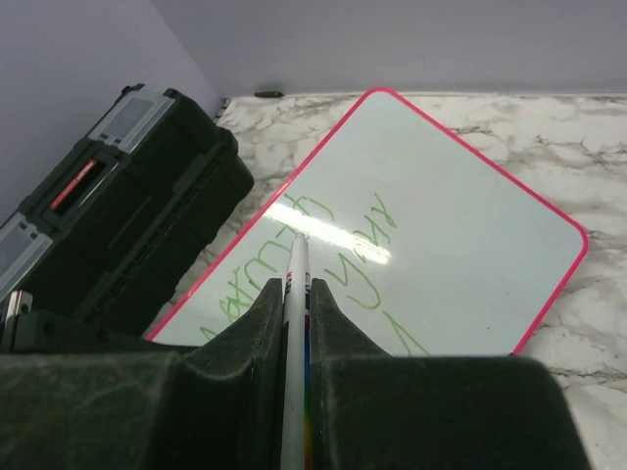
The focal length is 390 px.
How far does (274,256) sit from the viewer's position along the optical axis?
16.00 inches

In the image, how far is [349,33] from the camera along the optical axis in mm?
632

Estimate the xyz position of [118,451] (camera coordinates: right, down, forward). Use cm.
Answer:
(-1.6, 1.8, 3.1)

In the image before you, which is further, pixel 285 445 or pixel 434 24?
pixel 434 24

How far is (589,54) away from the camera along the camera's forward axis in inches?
19.83

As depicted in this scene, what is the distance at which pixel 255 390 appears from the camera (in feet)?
0.239

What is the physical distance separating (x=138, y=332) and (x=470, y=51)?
0.675 m

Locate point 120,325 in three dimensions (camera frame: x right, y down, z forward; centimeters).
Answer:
(-29.3, 13.3, 57.4)

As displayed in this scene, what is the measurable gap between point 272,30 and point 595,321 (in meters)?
0.663

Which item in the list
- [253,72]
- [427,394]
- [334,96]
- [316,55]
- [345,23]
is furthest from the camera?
[253,72]

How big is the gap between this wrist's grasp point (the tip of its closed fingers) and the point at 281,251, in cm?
26.1

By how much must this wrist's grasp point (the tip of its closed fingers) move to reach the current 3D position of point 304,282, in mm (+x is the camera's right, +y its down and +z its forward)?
(2, -3, -4)

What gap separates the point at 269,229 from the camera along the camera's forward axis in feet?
1.353

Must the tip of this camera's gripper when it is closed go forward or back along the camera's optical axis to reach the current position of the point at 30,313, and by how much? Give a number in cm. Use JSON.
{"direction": "forward", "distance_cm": 5.6}

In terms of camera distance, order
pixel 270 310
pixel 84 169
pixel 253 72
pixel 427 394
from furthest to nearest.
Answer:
1. pixel 253 72
2. pixel 84 169
3. pixel 270 310
4. pixel 427 394

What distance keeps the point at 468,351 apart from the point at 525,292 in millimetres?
87

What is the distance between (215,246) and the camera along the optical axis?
0.668 m

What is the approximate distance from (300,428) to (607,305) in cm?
44.0

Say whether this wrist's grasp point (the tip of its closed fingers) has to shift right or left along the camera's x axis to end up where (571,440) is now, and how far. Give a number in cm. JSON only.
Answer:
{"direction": "right", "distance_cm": 2.6}

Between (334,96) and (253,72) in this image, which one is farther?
(253,72)

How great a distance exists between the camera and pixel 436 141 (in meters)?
0.435

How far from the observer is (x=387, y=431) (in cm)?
3.1

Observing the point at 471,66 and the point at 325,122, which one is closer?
the point at 471,66

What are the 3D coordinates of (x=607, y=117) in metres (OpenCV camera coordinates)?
(0.393, -0.162, 0.512)

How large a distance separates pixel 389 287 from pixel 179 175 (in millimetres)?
363

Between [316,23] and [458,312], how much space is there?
0.522m

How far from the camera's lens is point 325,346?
0.084 m
